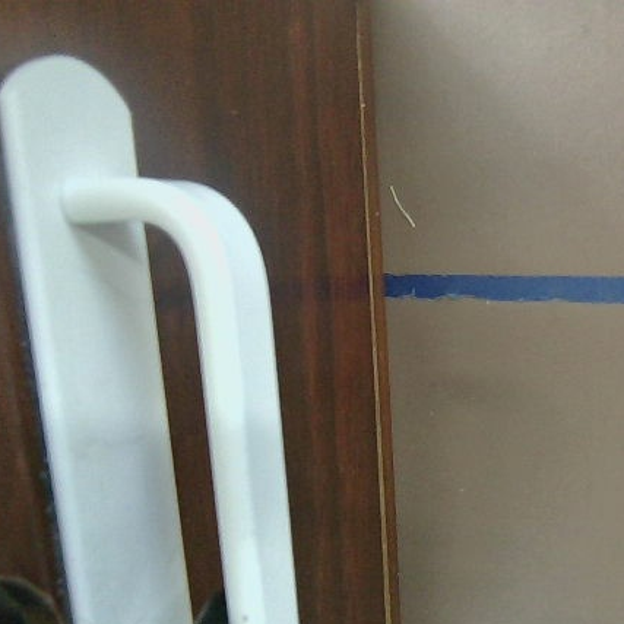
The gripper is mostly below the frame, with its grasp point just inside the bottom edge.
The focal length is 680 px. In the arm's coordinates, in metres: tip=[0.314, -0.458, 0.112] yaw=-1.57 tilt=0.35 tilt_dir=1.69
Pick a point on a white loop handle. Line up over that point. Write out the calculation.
White loop handle: pixel (214, 408)
Going straight down, the gripper lands at: (537, 461)
Offset right in the picture: about -0.030 m
Offset up in the picture: about 0.055 m
Picture right, in the arm's axes = (cos(yaw), sin(yaw)) = (cos(-1.57), sin(-1.57)) = (0.001, -1.000)
Picture up, in the arm's axes = (-sin(yaw), cos(yaw)) = (1.000, 0.001)
Move = offset right * picture right + offset up * picture up = -0.030 * (0.001, -1.000) + 0.055 * (1.000, 0.001) = (0.055, 0.030) m
New position = tip + move = (0.314, -0.458) + (0.055, 0.030) = (0.369, -0.428) m
Distance to move = sqrt(0.055^2 + 0.030^2) = 0.063 m
Lined up to begin with (within 0.02 m)? 0.063 >= 0.02, so no
